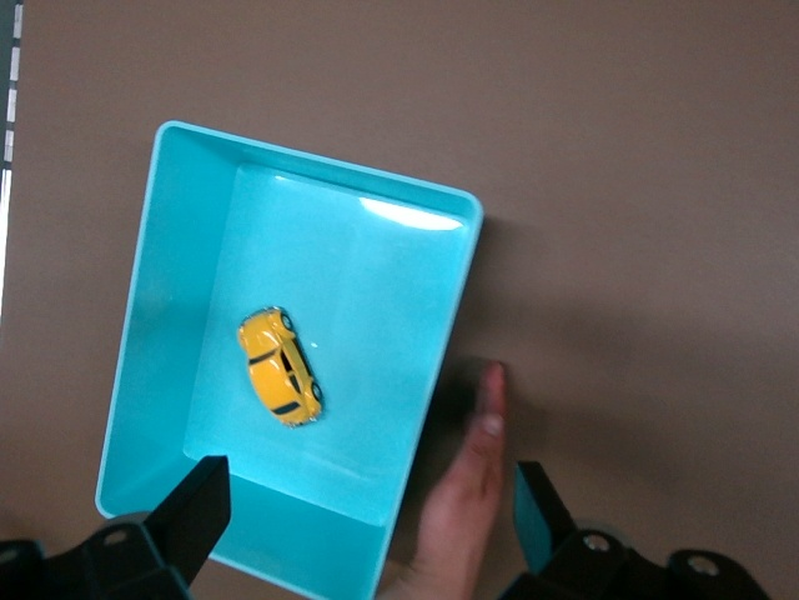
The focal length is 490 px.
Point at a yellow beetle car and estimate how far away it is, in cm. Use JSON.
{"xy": [280, 366], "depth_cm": 41.9}
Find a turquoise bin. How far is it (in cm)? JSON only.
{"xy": [137, 338], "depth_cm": 38.5}
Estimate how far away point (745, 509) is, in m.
0.400
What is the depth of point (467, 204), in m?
0.329
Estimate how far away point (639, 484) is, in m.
0.413
